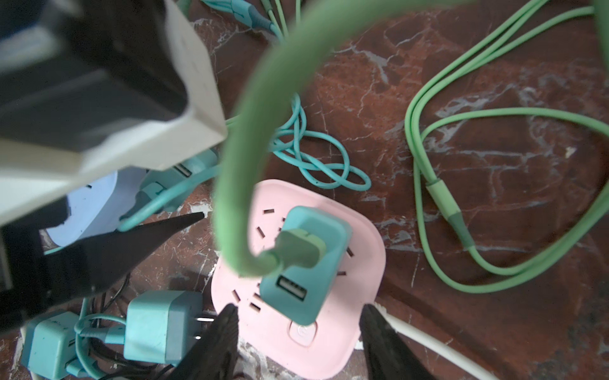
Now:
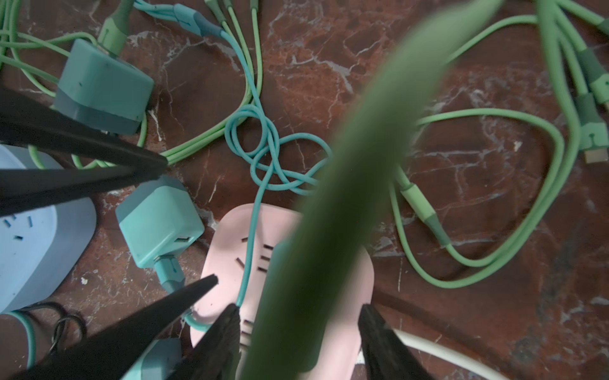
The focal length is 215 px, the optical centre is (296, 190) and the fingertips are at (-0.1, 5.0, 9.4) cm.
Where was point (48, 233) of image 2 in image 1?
[109, 186]
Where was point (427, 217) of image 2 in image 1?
[450, 215]
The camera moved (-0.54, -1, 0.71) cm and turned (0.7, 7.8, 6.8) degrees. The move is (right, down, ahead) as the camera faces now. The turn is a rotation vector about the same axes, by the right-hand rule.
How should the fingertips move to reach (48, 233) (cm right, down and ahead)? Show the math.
In image 1: (109, 186)
Lens distortion: small, but non-square pixels can throw off triangulation
Estimated depth: about 14.6 cm
Right of the camera: about -17.0 cm
Down from the camera: about 2.7 cm
Offset = (right, down, depth) - fingertips = (-17.0, 2.7, 14.6) - (-0.1, 5.0, 9.4) = (-16.9, -2.3, 5.2) cm
Is that point where the fingertips would close? no
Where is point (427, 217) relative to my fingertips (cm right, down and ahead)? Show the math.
In image 1: (450, 215)
Lens distortion: small
Without the rotation = (450, 215) rotated by (-0.7, -7.8, -6.8) degrees = (411, 200)
Shift in y = 200 - 217 = -17 px
Pixels from centre = 200 - 190 = 10 px
Depth = (focal length * move down - pixels from centre * move ahead) / shift = (215 * (-1) - 10 * 0.71) / (-17) = (-215 - 7.1) / (-17) = -222.1 / (-17) = 13.1 cm
Right of the camera = (x - centre x) * depth / focal length = (427 - 296) * 13.1 / 215 = 8.0 cm
Down from the camera = (y - centre y) * depth / focal length = (217 - 190) * 13.1 / 215 = 1.6 cm
Offset = (right, down, depth) - fingertips = (8.0, 1.6, 13.1) - (-0.1, 5.0, 9.4) = (8.1, -3.4, 3.7) cm
Is that point where the fingertips would close? no
